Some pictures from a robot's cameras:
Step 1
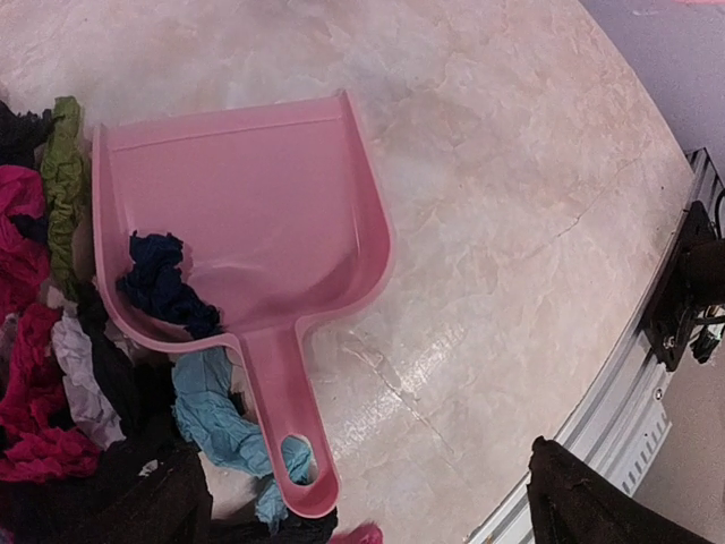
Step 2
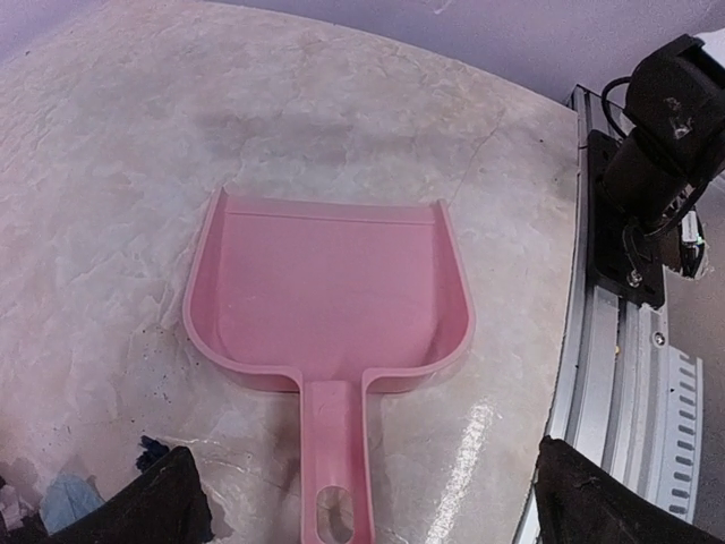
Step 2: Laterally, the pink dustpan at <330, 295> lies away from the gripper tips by 0.019 metres to the left.
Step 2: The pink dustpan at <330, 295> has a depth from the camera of 0.216 metres.
